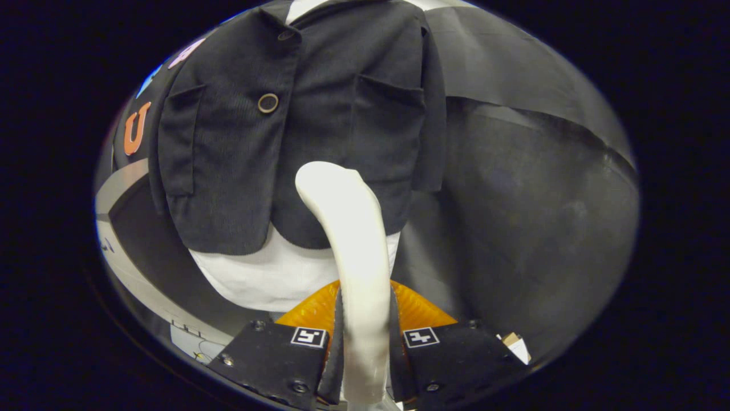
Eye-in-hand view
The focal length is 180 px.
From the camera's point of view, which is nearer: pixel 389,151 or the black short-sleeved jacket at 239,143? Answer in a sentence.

Between pixel 389,151 and the black short-sleeved jacket at 239,143, the one that comes first in depth is the black short-sleeved jacket at 239,143.

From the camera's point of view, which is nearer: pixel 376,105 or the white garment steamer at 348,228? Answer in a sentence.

Between pixel 376,105 and the white garment steamer at 348,228, the one that comes first in depth is the white garment steamer at 348,228.

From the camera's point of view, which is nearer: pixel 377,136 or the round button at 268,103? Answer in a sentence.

Between pixel 377,136 and the round button at 268,103, the one that comes first in depth is the round button at 268,103.

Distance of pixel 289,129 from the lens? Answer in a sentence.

In camera coordinates, pixel 289,129 has a depth of 13.4 centimeters.

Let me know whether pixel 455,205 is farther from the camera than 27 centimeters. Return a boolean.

true

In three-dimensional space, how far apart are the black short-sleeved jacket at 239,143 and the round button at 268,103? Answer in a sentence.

Taking depth into account, the black short-sleeved jacket at 239,143 and the round button at 268,103 are 4.7 centimeters apart.

